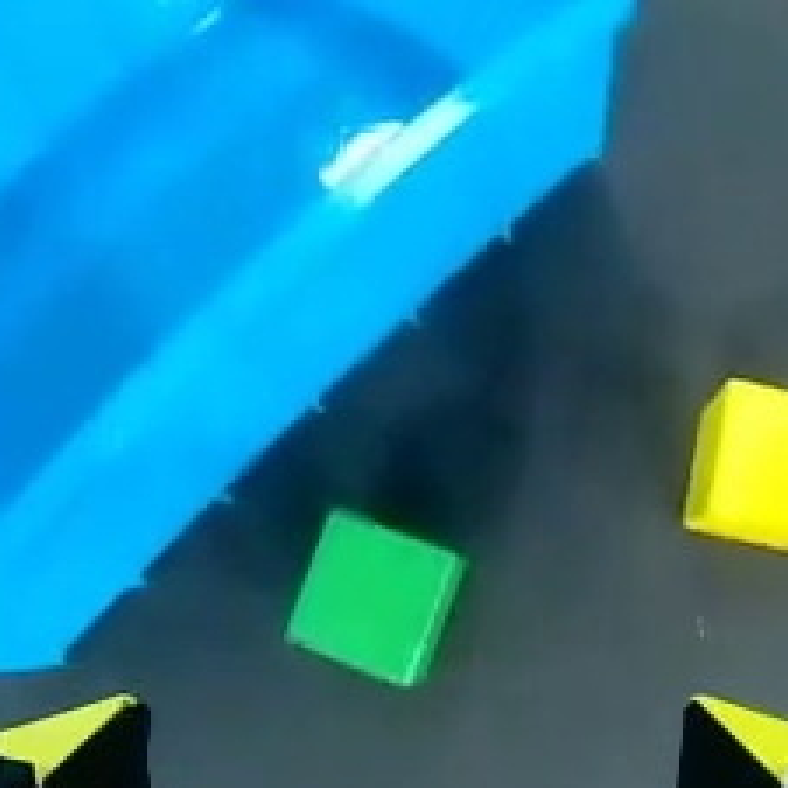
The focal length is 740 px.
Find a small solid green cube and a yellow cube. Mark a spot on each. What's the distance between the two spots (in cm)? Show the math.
Small solid green cube: pixel (383, 583), depth ~ 15.6 cm
Yellow cube: pixel (772, 443), depth ~ 14.4 cm
Difference across the image ~ 8.6 cm
Depth difference = 15.6 - 14.4 = 1.2 cm
Distance = sqrt(difference across the image**2 + depth difference**2) = sqrt(8.6**2 + 1.2**2) = 8.7 cm
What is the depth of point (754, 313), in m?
0.18
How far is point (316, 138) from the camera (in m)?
0.21
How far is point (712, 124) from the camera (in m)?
0.19
